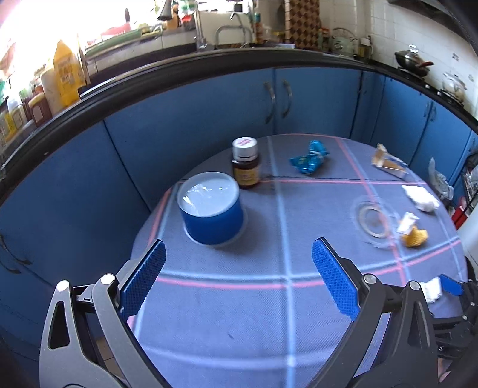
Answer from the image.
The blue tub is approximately 6.7 cm in width.
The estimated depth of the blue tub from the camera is 19.0 cm.
